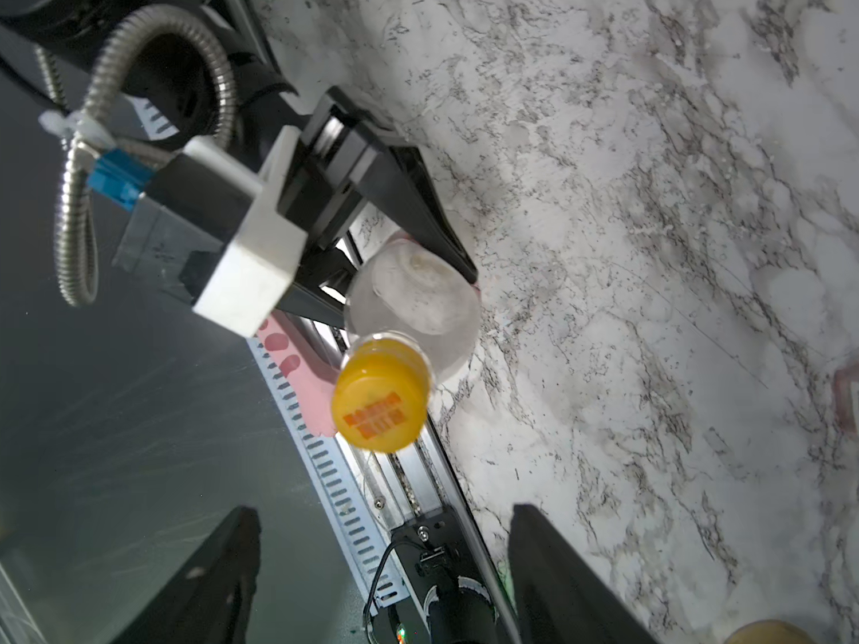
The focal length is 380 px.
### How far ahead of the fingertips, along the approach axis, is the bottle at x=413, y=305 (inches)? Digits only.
3.4

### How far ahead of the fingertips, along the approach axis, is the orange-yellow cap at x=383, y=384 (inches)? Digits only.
1.0

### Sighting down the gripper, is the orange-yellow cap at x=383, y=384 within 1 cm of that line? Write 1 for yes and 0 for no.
0

